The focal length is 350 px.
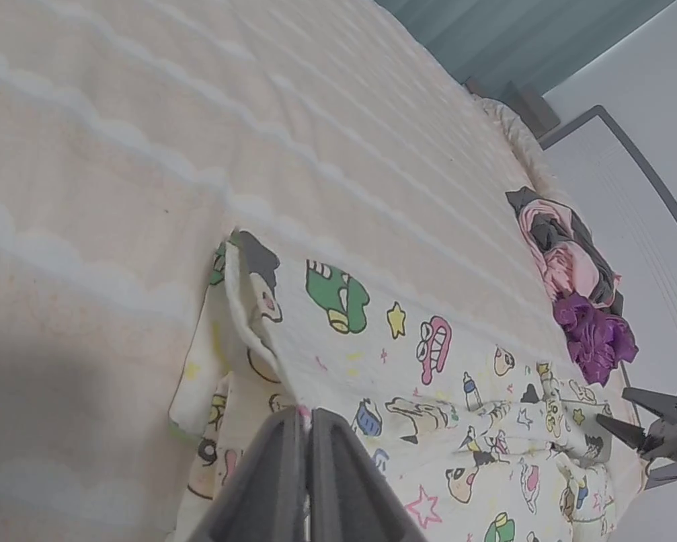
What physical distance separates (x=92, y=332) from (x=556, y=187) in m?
1.282

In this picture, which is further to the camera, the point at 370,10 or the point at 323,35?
the point at 370,10

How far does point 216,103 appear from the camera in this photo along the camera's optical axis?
207 mm

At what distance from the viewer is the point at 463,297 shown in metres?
0.339

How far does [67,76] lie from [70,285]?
118 mm

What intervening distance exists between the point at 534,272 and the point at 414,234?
1.382 feet

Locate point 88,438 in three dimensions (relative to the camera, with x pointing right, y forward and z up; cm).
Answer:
(-8.1, 9.4, -5.8)

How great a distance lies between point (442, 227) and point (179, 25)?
12.61 inches

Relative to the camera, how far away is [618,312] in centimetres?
73.9

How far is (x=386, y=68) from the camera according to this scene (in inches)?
21.76

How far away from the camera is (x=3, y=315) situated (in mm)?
87

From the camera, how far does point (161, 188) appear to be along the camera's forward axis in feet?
0.503

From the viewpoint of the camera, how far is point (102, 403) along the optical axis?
102 millimetres

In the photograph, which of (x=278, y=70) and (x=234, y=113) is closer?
(x=234, y=113)

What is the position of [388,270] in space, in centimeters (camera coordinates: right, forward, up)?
(3.8, 26.5, 0.0)

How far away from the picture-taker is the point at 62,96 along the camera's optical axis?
0.127 meters

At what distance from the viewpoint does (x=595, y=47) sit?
4.420ft

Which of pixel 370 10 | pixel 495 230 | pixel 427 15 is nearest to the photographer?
pixel 495 230

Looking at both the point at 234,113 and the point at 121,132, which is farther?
the point at 234,113

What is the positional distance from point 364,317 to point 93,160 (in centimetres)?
16.1

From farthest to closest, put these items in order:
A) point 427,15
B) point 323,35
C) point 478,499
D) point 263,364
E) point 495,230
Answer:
point 427,15
point 495,230
point 323,35
point 478,499
point 263,364

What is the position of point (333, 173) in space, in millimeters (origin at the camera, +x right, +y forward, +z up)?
(-3, 270, 77)

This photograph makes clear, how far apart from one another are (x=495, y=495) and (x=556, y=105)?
193.6 cm
